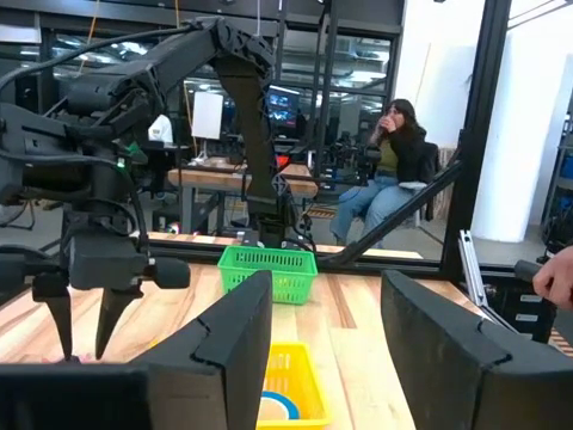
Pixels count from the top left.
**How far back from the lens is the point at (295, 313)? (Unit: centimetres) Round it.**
58

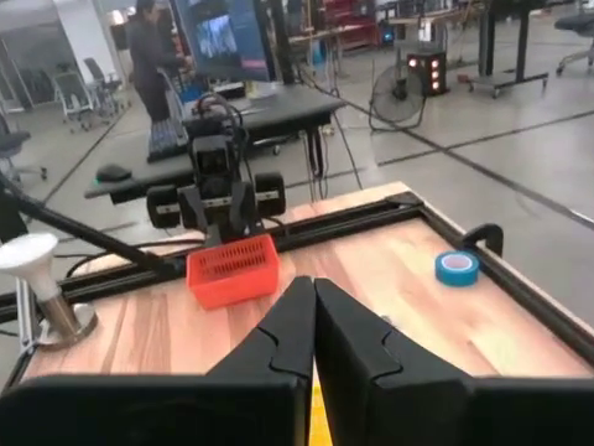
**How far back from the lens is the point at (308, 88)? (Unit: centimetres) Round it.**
144

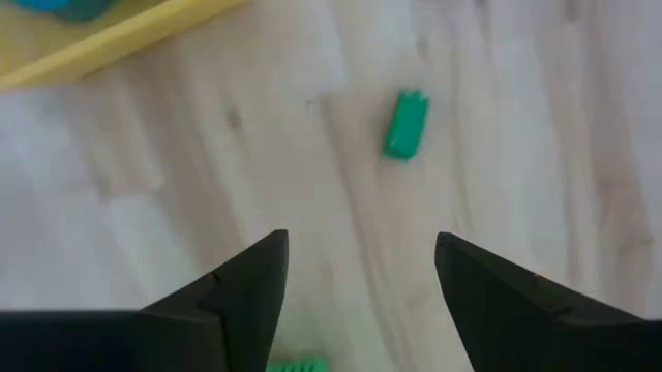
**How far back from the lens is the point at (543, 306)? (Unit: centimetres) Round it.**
6

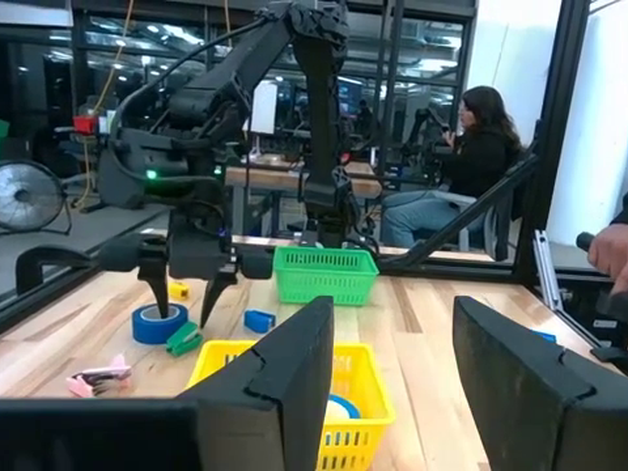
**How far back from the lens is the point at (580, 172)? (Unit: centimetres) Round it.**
338

